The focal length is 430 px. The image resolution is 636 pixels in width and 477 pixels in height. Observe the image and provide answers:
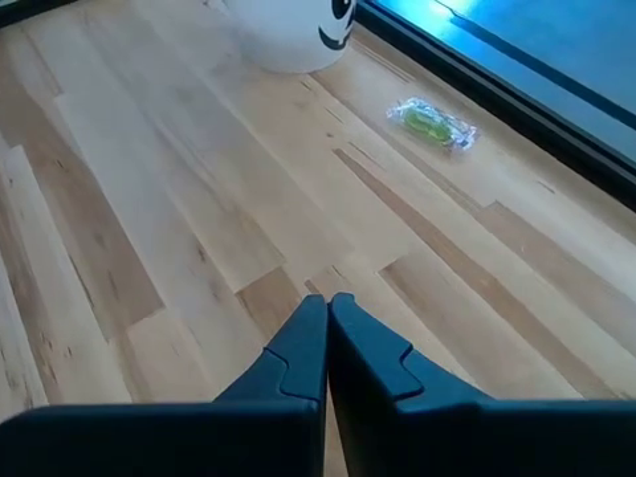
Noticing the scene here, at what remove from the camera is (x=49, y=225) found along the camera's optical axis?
1.069ft

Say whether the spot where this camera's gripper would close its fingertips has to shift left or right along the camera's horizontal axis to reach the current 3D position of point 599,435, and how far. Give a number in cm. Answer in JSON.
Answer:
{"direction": "right", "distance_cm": 2.0}

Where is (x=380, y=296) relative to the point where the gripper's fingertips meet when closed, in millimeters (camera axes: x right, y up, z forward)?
(39, -20, 183)

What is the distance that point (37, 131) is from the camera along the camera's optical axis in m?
0.386

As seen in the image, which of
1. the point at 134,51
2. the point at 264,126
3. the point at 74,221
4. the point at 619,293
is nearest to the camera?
the point at 619,293

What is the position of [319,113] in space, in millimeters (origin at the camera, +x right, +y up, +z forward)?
(1, 115, 395)

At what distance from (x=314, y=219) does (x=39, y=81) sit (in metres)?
0.340

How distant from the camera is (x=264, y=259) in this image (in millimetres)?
309

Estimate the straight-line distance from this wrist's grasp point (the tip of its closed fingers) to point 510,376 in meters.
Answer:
0.201

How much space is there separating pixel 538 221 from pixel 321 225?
15.9 cm

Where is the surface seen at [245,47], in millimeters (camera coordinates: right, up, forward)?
(-75, 196, 435)

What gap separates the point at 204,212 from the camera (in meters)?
0.333

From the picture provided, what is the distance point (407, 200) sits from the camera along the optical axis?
337 millimetres

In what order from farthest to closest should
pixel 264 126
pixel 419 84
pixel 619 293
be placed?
pixel 419 84 → pixel 264 126 → pixel 619 293

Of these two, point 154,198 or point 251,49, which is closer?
point 154,198

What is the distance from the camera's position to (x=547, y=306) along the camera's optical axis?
28.9cm

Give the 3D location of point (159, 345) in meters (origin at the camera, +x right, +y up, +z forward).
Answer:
(-0.103, -0.069, 0.273)

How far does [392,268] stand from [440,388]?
0.245 metres

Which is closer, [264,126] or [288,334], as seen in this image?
[288,334]

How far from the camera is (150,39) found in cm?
46.7

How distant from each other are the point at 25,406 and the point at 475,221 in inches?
12.83

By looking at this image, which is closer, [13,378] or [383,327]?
[383,327]

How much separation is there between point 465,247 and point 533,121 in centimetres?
13.5

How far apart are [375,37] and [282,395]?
0.468 meters

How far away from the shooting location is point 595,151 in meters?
0.344

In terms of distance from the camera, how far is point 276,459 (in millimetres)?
36

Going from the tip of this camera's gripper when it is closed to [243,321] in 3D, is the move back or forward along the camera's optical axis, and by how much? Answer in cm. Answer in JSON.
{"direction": "forward", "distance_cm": 17.3}
